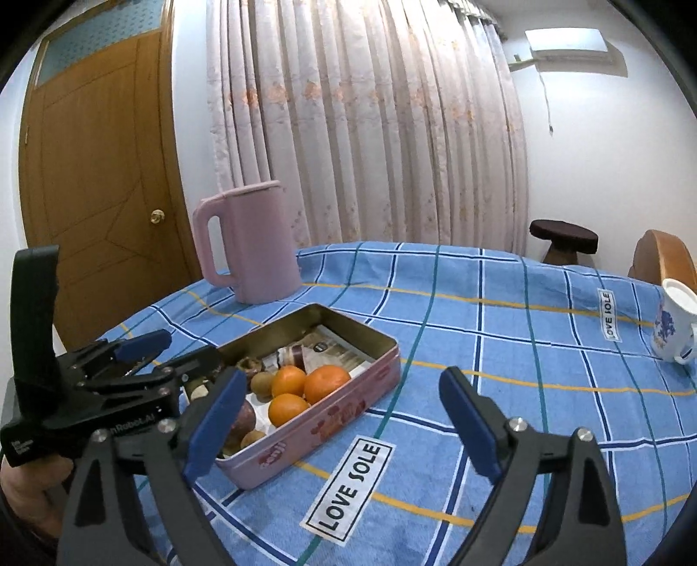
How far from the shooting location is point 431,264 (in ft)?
1.411

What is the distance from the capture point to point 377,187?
1.244m

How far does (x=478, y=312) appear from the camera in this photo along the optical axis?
351mm

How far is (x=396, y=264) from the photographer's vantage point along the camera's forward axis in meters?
0.461

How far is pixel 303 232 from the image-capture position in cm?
110.8

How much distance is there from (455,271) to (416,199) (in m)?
1.099

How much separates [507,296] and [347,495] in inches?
13.70

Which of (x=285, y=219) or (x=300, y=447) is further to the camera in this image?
(x=285, y=219)

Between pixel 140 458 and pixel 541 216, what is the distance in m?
2.797

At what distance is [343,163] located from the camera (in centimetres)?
112.6

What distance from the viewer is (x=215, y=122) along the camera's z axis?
2.480 ft

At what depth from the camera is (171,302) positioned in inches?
18.02

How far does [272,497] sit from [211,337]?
0.922 feet

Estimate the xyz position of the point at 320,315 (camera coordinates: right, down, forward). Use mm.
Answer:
(-26, 23, 352)

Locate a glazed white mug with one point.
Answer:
(673, 325)

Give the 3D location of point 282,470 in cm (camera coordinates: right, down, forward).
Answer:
(-4.7, 14.0, 18.1)

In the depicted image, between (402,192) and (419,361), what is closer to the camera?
(419,361)
